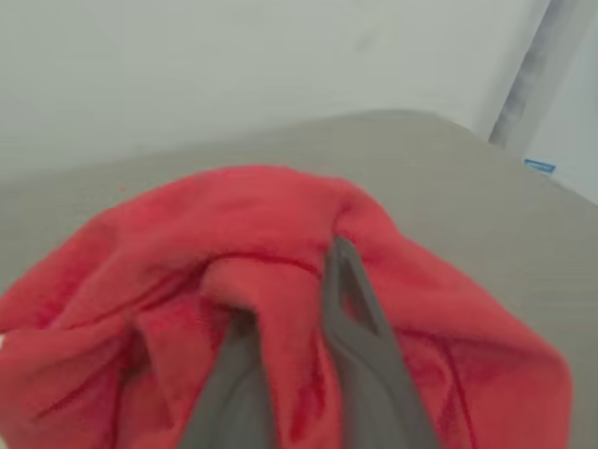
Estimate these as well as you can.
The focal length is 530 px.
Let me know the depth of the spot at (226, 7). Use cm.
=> Somewhere near 59 cm.
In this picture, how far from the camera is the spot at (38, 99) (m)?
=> Estimated at 0.53 m.
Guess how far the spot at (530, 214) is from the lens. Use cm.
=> The camera is 43 cm from the spot at (530, 214).
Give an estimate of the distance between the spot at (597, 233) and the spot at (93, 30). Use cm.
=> Approximately 50 cm.
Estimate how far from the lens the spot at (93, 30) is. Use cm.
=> Roughly 52 cm.
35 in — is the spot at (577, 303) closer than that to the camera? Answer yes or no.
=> Yes.
